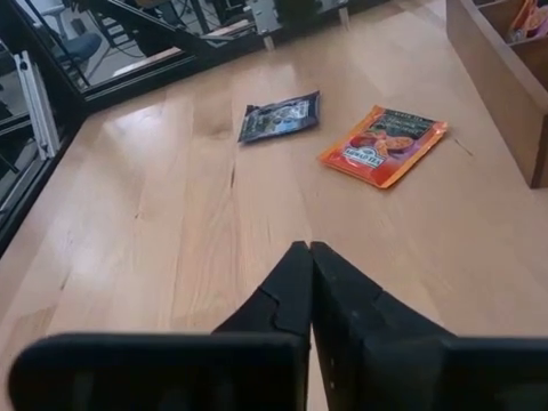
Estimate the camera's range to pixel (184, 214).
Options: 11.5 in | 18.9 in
11.5 in
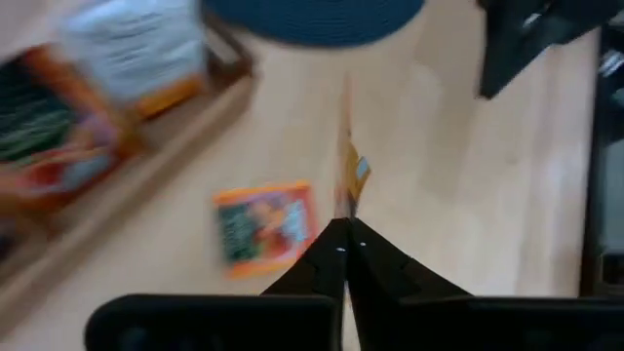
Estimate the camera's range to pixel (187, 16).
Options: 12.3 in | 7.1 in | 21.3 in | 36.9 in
7.1 in
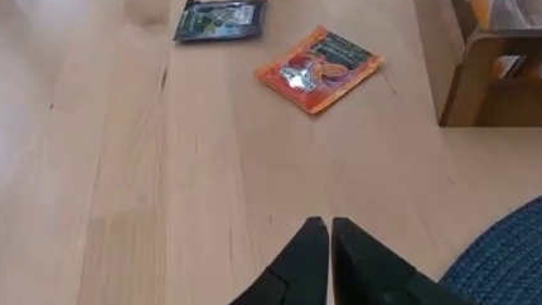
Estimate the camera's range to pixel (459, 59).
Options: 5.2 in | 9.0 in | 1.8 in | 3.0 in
9.0 in
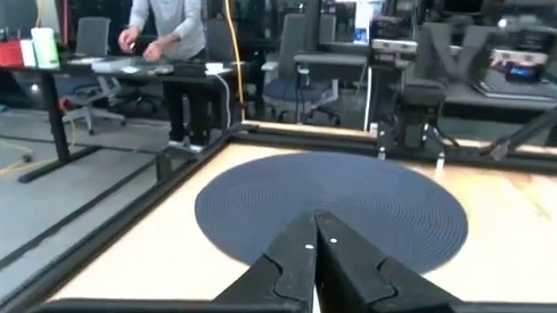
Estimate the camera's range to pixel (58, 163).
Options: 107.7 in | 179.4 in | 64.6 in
107.7 in
